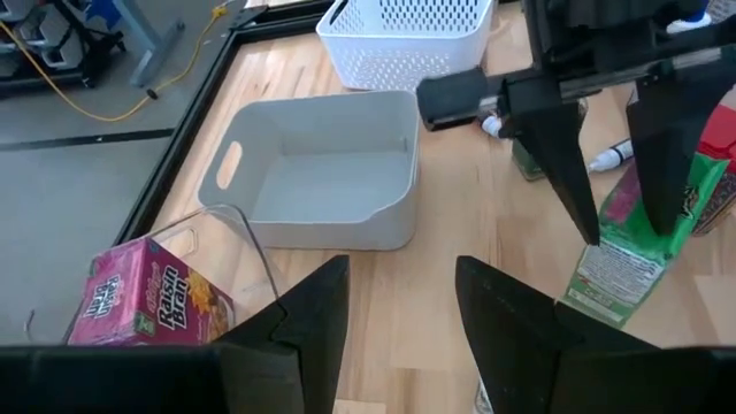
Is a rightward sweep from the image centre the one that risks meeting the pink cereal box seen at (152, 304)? no
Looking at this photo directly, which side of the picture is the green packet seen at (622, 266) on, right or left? right
